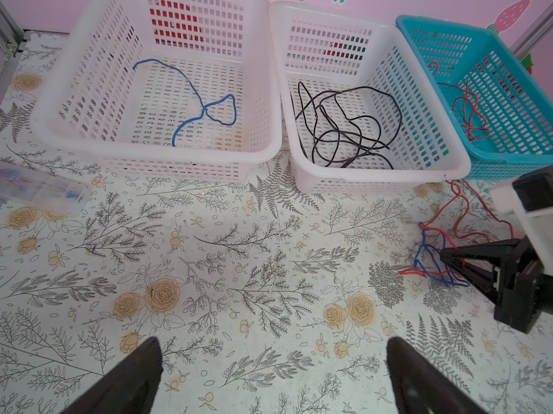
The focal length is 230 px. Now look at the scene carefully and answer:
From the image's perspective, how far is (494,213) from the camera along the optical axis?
1.443 ft

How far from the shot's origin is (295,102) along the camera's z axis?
46.5 cm

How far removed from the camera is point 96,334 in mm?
253

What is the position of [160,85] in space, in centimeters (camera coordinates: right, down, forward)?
(-21.0, -20.4, 42.8)

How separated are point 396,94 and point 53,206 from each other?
563 mm

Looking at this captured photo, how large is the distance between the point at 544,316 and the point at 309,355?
1.287 ft

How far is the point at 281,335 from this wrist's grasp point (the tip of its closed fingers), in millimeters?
216

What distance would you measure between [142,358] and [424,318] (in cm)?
37.1

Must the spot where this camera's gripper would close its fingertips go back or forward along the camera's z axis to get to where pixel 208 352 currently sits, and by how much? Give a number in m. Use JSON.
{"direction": "forward", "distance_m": 0.172}

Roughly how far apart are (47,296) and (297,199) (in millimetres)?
336

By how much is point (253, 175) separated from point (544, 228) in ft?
1.120

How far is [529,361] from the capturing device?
1.063 feet

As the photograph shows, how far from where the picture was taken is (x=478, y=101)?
552 mm

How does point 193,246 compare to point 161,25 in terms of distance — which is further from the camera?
point 161,25

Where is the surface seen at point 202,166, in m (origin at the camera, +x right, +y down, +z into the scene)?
(-0.095, -0.047, 0.297)

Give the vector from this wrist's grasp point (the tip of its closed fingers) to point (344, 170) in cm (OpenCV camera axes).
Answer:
(8.1, -9.4, 18.4)

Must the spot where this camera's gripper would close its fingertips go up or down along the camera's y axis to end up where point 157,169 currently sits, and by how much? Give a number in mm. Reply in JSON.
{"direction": "up", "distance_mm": 101}

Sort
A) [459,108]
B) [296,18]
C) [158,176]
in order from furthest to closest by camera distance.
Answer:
1. [459,108]
2. [296,18]
3. [158,176]

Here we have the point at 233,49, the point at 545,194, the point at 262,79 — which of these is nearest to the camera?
the point at 545,194

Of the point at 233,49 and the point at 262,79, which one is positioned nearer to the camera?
the point at 262,79

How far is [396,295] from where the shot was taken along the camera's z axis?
0.333 m

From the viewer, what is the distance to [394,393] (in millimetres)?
86

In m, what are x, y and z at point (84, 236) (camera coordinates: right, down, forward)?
(-0.248, 0.036, 0.298)

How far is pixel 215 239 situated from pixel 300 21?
1.328 ft

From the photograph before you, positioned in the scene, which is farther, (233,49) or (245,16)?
(233,49)

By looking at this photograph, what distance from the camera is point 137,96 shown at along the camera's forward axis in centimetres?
40.5

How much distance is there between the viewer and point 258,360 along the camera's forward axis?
0.268 meters
